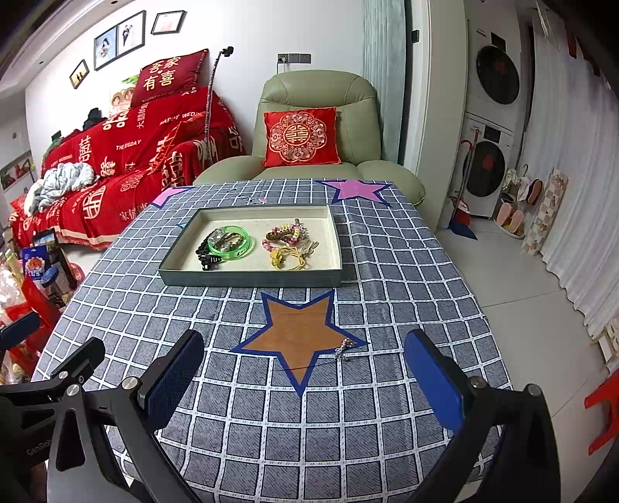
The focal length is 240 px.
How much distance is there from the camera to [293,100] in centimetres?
120.2

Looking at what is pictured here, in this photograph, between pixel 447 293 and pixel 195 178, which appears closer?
pixel 447 293

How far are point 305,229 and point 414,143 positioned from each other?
1139 millimetres

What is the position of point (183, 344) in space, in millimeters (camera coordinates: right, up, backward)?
(-52, -35, -90)

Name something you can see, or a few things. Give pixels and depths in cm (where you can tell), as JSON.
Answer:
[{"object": "translucent green plastic bangle", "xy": [247, 247]}, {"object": "shallow grey-green cardboard tray", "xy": [247, 279], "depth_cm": 33.8}, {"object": "matt woven blue-grey checked tablecloth", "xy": [387, 271], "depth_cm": 37.6}, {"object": "rack", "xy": [515, 217]}]

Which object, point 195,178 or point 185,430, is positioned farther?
point 195,178

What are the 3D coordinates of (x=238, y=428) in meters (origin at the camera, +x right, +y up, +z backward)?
(-0.066, -0.168, -0.196)

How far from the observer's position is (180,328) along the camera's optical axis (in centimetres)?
29.0

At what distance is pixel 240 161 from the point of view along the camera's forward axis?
1070 mm

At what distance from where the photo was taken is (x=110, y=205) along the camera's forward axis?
1077 millimetres

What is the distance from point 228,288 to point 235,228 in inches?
5.34

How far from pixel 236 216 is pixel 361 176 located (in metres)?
0.721

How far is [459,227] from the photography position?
1472 mm

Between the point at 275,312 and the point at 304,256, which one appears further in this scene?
the point at 304,256

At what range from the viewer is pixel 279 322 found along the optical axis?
11.96 inches

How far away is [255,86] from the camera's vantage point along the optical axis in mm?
1446

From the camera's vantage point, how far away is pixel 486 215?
1.635m

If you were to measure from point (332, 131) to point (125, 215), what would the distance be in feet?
4.264
